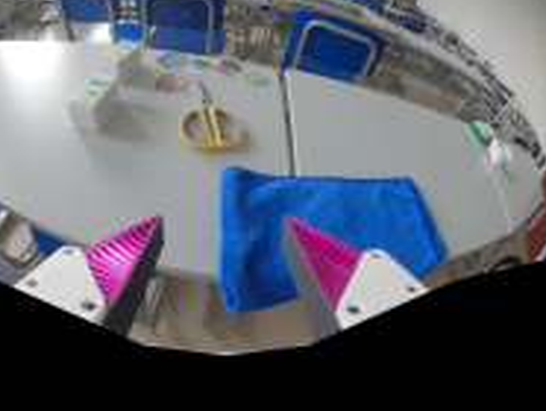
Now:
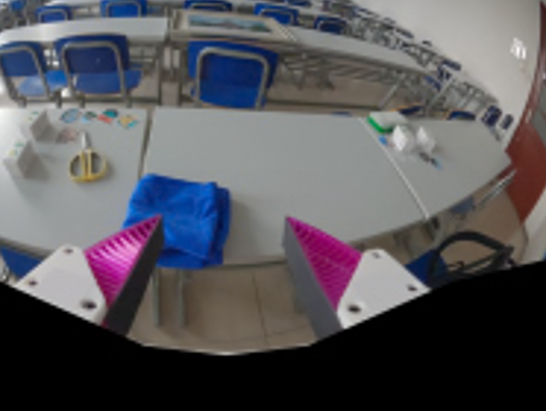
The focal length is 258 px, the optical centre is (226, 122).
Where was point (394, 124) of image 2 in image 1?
[492, 137]
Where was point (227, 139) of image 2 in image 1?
[374, 121]
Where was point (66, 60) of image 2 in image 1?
[146, 9]
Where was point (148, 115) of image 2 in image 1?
[280, 77]
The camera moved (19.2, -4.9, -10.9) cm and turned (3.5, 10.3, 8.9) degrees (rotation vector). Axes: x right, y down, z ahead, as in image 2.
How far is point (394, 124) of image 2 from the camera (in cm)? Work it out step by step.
Match in image 1: (492, 137)
Lens distortion: too large to triangulate
Estimated depth ≈ 67.6 cm
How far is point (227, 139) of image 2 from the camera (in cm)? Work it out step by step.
Match in image 1: (374, 121)
Lens distortion: too large to triangulate
Estimated depth ≈ 57.2 cm
